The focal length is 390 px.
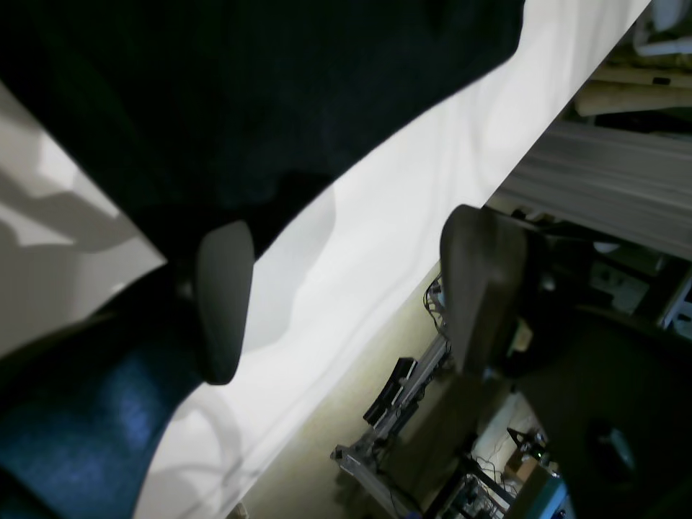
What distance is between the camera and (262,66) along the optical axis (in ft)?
0.449

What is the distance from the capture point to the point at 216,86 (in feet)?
0.426

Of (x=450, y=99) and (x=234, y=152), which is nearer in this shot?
(x=234, y=152)

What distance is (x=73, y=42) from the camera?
101 mm

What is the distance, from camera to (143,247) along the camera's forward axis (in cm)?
13.2

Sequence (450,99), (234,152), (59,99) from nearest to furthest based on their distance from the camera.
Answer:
(59,99) < (234,152) < (450,99)

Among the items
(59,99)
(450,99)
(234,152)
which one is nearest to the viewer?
(59,99)

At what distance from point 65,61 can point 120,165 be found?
0.029 meters

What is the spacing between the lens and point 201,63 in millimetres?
123

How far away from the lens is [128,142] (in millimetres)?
118

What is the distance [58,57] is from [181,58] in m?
0.031

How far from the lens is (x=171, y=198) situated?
13.3 centimetres

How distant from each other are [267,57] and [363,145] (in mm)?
60

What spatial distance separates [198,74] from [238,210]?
4.9 cm

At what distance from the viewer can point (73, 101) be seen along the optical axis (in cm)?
10.5

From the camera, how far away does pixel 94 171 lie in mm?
115

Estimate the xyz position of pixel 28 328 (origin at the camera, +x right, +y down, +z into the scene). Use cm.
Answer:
(-9.6, 2.1, 12.0)

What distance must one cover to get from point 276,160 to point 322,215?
1.50 inches

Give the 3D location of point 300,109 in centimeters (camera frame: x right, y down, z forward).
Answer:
(-1.8, -5.9, 15.4)

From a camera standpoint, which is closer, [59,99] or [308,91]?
[59,99]

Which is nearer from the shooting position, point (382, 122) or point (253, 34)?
point (253, 34)

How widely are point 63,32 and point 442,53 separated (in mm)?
152

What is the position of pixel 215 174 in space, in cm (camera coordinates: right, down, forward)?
(-4.7, -3.0, 14.2)
